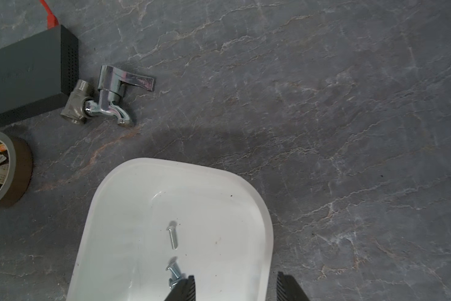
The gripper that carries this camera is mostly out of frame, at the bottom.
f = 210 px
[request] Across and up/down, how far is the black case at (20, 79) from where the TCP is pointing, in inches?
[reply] 12.2 to the left and 2.9 up
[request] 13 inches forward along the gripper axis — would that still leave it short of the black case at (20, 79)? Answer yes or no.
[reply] no
